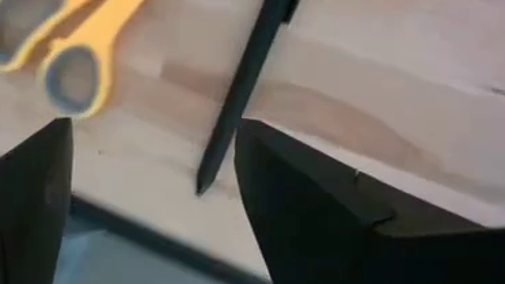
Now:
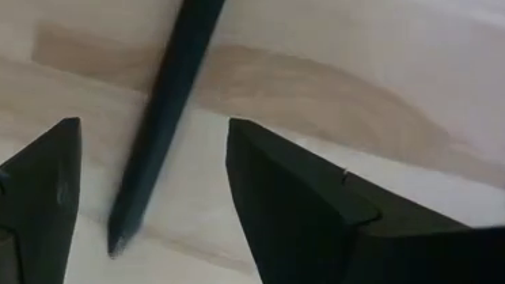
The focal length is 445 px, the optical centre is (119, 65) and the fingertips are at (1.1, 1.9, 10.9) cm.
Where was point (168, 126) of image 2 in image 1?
[232, 123]
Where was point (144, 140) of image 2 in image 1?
[219, 130]
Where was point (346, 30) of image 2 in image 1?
[347, 79]
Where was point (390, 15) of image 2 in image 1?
[374, 72]
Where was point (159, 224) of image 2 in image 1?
[226, 181]
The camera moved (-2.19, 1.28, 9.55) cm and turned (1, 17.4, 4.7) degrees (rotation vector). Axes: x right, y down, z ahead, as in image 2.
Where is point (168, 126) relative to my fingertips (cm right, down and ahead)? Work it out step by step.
Match in image 1: (232, 123)
Lens distortion: small
Without the rotation = (232, 123) rotated by (-1, -17.4, -4.7) degrees = (99, 125)
Parallax in x = 99 − 168 = -69 px
Pixels from centre = 99 − 119 = -20 px
Depth = (focal length × move right − pixels from centre × move ahead) / parallax = (445 × (-2.19) − (-20) × 9.55) / (-69) = (-974.55 − (-191)) / (-69) = -783.55 / (-69) = 11.4 cm
Right of the camera = (x − centre x) × depth / focal length = (168 − 119) × 11.4 / 445 = 1.3 cm
Down from the camera = (y − centre y) × depth / focal length = (126 − 65) × 11.4 / 445 = 1.6 cm
From the fingertips = (right, down, depth) − fingertips = (1.3, 1.6, 11.4) − (1.1, 1.9, 10.9) = (0.2, -0.3, 0.5) cm
Between the fingers? maybe
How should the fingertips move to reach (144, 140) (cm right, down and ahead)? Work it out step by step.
Match in image 1: (219, 130)
Lens distortion: small
Without the rotation = (219, 130) rotated by (-1, -17.4, -4.7) degrees = (88, 134)
Parallax in x = 88 − 144 = -56 px
Pixels from centre = 88 − 119 = -31 px
Depth = (focal length × move right − pixels from centre × move ahead) / parallax = (445 × (-2.19) − (-31) × 9.55) / (-56) = (-974.55 − (-296.05)) / (-56) = -678.5 / (-56) = 12.1 cm
Right of the camera = (x − centre x) × depth / focal length = (144 − 119) × 12.1 / 445 = 0.7 cm
Down from the camera = (y − centre y) × depth / focal length = (140 − 65) × 12.1 / 445 = 2.0 cm
From the fingertips = (right, down, depth) − fingertips = (0.7, 2.0, 12.1) − (1.1, 1.9, 10.9) = (-0.4, 0.1, 1.2) cm
Between the fingers? maybe
